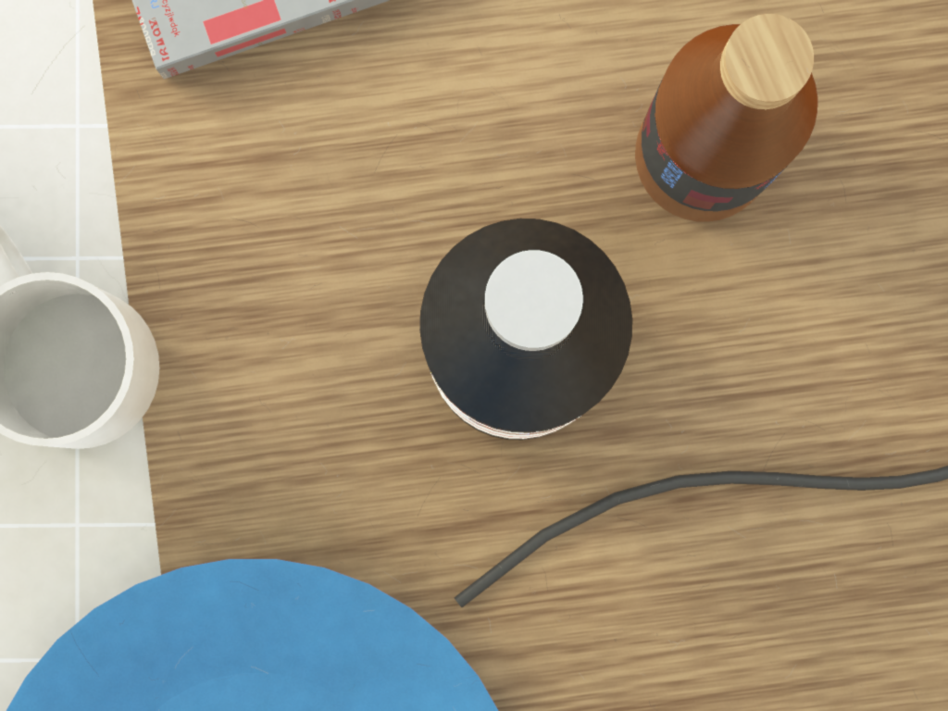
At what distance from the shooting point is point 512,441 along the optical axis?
39.68 inches

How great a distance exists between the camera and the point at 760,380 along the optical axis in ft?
3.311

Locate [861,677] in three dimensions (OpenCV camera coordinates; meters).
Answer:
(0.168, 0.139, 1.002)

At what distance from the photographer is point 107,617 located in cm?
98.1

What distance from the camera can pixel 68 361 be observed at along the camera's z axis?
100.6 centimetres

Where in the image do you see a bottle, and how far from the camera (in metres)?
(525, 327), 0.709 metres

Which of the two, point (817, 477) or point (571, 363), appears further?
point (817, 477)

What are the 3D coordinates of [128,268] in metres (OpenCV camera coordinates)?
(-0.151, -0.038, 1.012)

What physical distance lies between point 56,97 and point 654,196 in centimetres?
26.6

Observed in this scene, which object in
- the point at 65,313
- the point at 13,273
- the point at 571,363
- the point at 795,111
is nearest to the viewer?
the point at 571,363

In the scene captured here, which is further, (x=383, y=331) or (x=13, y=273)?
(x=383, y=331)

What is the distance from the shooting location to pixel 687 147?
868 millimetres

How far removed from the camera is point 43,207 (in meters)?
1.015

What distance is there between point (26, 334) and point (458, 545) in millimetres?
209

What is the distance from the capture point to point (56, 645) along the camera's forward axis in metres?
0.979

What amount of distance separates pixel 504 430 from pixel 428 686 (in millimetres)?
173

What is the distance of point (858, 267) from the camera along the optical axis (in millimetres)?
1012

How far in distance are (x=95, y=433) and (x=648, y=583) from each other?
0.247m
